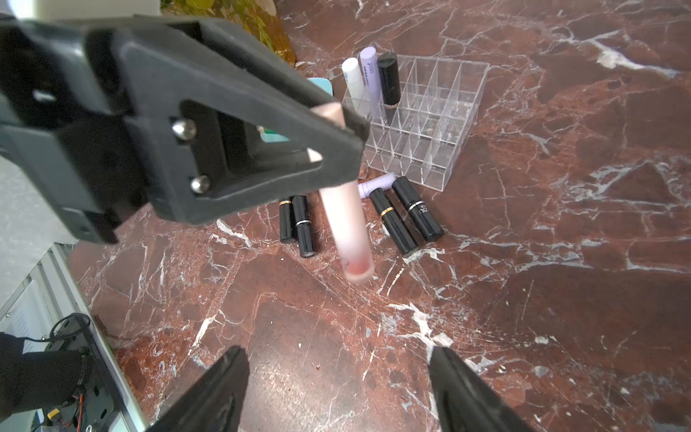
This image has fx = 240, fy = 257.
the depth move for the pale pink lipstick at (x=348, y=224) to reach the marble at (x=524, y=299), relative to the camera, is farther
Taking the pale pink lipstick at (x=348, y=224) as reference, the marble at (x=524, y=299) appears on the right side in the photo.
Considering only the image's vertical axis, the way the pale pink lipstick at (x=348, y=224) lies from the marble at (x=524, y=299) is up.
